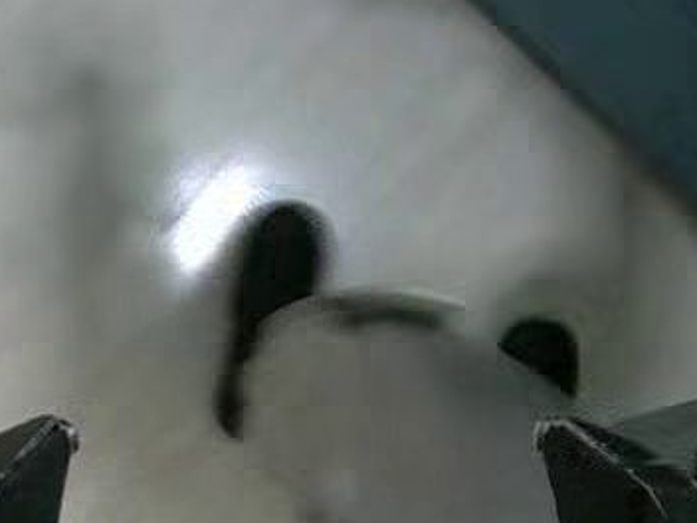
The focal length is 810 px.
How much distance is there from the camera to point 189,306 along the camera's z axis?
23.98 inches

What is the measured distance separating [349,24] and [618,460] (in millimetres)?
556

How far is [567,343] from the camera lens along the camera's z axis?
0.68 metres

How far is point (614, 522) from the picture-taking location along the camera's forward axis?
0.10m

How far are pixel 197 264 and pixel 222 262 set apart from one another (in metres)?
0.02

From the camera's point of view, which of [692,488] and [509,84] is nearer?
[692,488]

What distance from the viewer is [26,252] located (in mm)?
581

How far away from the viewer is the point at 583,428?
0.11 metres

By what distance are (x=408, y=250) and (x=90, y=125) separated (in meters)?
0.26

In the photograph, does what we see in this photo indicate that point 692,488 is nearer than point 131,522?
Yes

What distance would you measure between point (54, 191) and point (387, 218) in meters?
0.25

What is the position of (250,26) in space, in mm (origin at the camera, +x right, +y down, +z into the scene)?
(-74, -175, 605)

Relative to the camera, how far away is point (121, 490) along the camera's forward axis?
23.79 inches

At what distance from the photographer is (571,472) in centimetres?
11.0

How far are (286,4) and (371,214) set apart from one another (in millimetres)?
169

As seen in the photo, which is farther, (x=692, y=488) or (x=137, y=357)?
(x=137, y=357)

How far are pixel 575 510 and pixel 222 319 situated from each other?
52.4cm

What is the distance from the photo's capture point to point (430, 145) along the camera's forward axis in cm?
63.2

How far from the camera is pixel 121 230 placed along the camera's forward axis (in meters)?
0.60

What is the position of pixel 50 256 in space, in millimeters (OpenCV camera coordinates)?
(-225, -4, 585)

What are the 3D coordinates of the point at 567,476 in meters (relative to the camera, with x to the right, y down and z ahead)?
(0.029, 0.029, 0.111)
